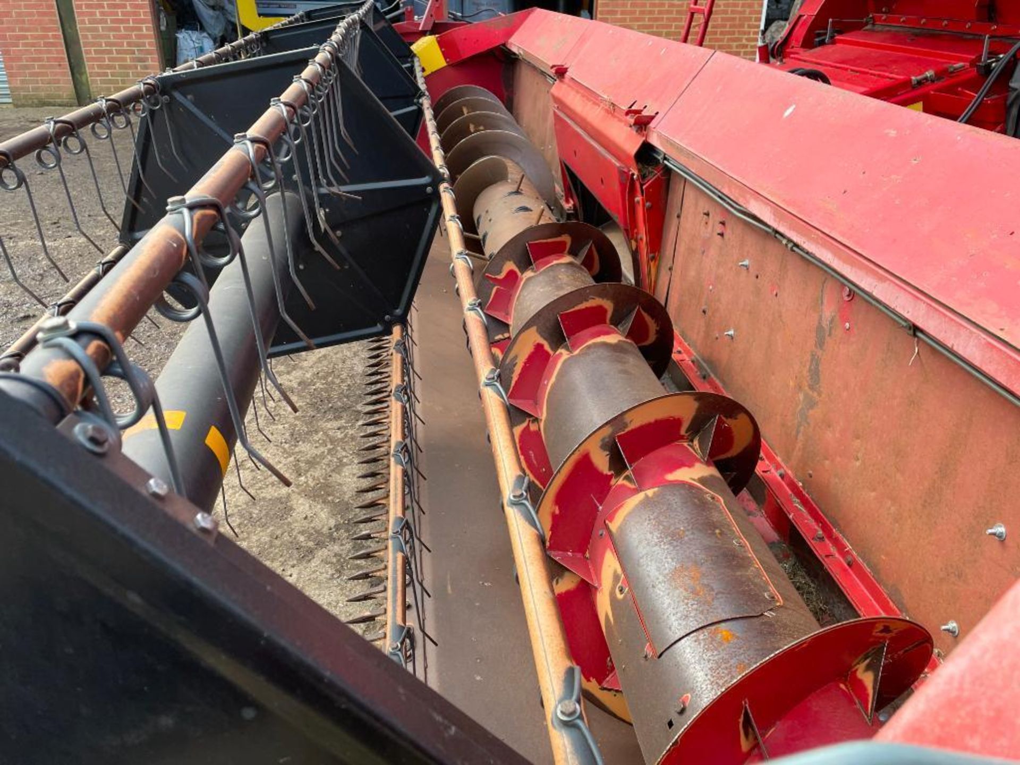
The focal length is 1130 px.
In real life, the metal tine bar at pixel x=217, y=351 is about 1.1 feet long.
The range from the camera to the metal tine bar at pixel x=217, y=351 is 4.3 feet.
